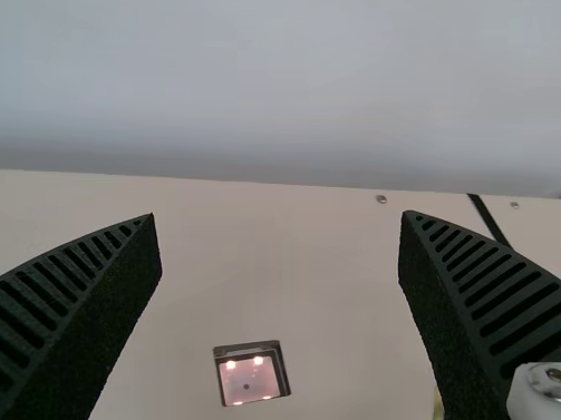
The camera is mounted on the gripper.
Estimate depth: the surface at (303, 418).
A) 18 cm B) 25 cm C) 13 cm D) 36 cm
=> D
Where along the depth axis is the surface at (206, 393), counting from the camera?
A) 21 cm B) 35 cm
=> B
Report the depth value at the surface at (479, 126).
A) 60 cm B) 119 cm
=> A
As seen in the photo, which lies farther from the camera: the surface at (537, 311) or the surface at (244, 379)?
A) the surface at (244, 379) B) the surface at (537, 311)
=> A
How long would a straight line from the surface at (303, 418) to the surface at (258, 17) be?
A) 25 cm B) 36 cm C) 52 cm D) 75 cm
=> B
How much distance lies between the surface at (75, 379) and the surface at (206, 393), point to point?
A) 49 cm B) 28 cm
=> B
Which of the two, the surface at (75, 379) or the surface at (258, 17), is further from the camera?
A) the surface at (258, 17) B) the surface at (75, 379)
=> A
how far the surface at (537, 311) from the surface at (244, 379)
A) 6 cm B) 10 cm C) 18 cm D) 32 cm
=> D
